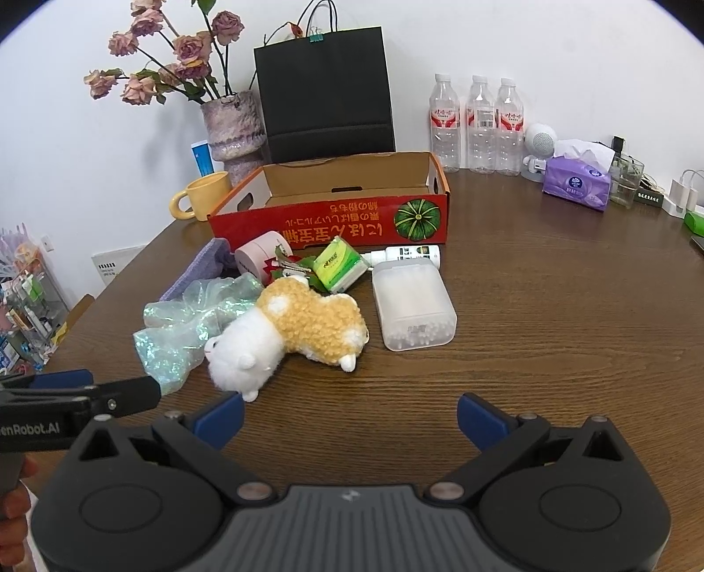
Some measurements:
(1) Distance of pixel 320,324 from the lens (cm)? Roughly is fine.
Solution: 26
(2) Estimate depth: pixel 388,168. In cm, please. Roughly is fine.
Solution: 56
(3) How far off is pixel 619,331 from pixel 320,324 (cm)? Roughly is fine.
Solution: 31
